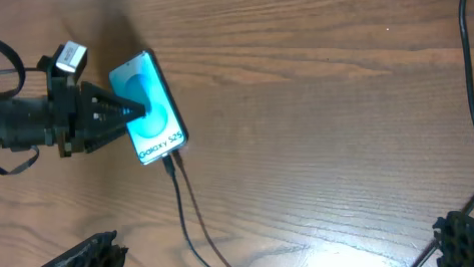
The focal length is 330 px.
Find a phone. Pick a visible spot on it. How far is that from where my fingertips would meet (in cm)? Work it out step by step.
Where the fingertips would meet: at (264, 250), depth: about 9.5 cm
Phone: at (158, 134), depth: about 43.0 cm
Ahead = object depth - fingertip depth = 43.0 - 9.5 = 33.5 cm
Right of the fingertips: about -14.1 cm
Down from the fingertips: about -3.1 cm
Total distance = sqrt(ahead^2 + right^2 + down^2) = sqrt(33.5^2 + (-14.1)^2 + (-3.1)^2) = 36.5 cm
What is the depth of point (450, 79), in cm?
29.1
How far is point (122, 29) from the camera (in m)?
0.486
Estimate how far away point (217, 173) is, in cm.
40.0
